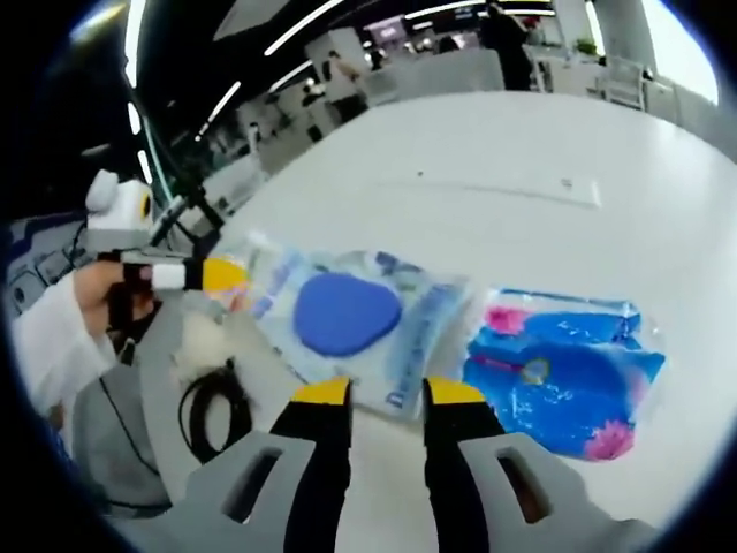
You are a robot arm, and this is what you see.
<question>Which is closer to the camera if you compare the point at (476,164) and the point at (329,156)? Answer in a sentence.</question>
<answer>That would be the point at (476,164).</answer>
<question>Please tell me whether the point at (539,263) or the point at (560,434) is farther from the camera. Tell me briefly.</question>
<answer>The point at (539,263).</answer>
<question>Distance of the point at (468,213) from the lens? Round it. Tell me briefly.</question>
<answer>24 centimetres, roughly.</answer>
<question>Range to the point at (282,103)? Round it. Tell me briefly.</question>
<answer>348 centimetres.</answer>
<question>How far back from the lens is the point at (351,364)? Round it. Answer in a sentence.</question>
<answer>It's 17 centimetres away.</answer>
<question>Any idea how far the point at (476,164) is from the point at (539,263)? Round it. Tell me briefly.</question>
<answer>19 centimetres</answer>
